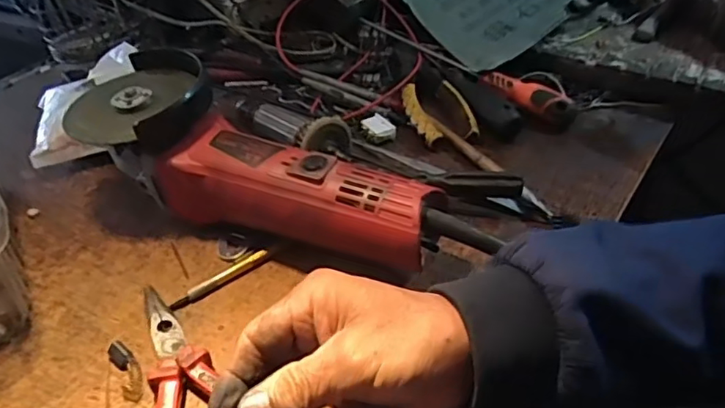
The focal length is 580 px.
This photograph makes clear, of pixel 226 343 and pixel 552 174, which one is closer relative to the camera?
pixel 226 343

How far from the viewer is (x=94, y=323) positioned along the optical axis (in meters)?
0.378

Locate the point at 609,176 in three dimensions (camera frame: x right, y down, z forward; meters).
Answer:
(0.200, -0.022, 0.467)

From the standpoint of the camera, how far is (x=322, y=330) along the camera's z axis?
287 mm

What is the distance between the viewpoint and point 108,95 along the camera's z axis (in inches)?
16.94

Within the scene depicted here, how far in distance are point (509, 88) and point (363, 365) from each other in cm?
34.4

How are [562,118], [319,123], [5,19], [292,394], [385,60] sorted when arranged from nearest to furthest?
[292,394] < [319,123] < [562,118] < [385,60] < [5,19]

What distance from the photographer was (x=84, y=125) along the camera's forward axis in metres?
0.404

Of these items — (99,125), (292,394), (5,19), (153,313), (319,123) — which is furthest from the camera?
(5,19)

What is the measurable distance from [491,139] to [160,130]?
0.271 m

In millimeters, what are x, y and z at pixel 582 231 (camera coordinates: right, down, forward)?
(130, 16, 342)

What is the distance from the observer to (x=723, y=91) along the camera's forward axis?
0.495m

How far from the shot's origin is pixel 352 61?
614 millimetres

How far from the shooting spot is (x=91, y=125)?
403 millimetres

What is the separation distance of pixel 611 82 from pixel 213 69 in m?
0.389

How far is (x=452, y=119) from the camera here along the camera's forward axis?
1.684ft

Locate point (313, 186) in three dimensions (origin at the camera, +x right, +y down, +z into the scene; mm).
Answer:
(-31, -11, 367)

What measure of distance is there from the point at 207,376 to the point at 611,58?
0.449 metres

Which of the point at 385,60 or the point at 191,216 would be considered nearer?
the point at 191,216

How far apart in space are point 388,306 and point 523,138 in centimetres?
27.5

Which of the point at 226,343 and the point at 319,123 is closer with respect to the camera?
the point at 226,343

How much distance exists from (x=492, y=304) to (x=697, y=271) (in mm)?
125

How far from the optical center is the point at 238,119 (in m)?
0.543
